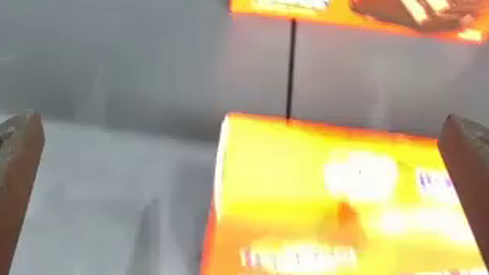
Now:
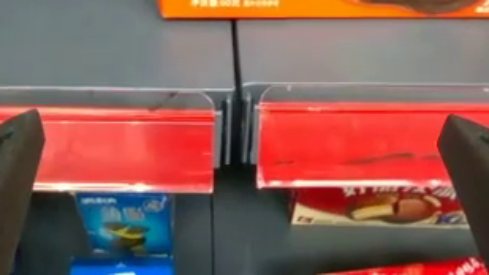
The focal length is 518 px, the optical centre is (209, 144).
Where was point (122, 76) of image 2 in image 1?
out of view
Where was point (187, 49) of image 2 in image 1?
out of view
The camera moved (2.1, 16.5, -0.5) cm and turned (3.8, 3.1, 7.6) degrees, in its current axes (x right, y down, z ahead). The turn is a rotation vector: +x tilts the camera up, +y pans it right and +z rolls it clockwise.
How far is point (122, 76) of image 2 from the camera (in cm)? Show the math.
In image 1: out of view, so can't triangulate
Depth by eye ≈ 23.9 cm
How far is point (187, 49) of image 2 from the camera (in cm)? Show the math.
In image 1: out of view, so can't triangulate
Depth by eye ≈ 25.1 cm
